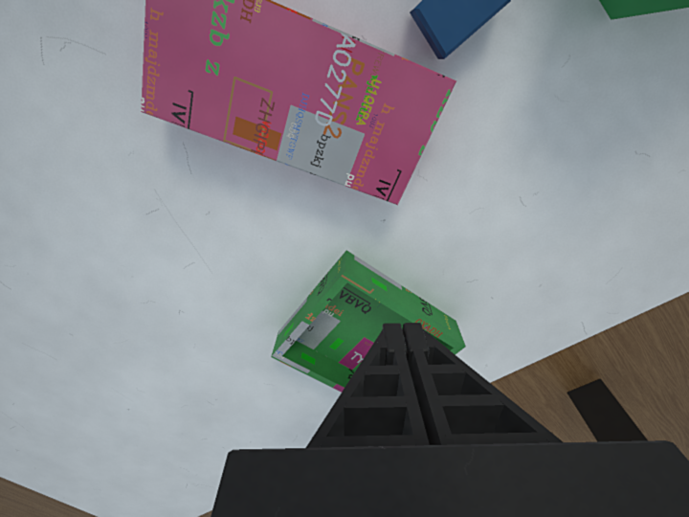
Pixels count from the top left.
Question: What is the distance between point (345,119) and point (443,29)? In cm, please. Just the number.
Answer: 5.0

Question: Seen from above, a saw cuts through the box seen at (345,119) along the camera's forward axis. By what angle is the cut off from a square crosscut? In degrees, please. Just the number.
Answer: 20

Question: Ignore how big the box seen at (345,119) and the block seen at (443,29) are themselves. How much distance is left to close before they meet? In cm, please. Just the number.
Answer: 0.5

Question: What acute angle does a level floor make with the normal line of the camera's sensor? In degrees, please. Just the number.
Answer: 59

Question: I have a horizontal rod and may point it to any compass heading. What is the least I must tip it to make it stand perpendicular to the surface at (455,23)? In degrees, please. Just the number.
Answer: 90

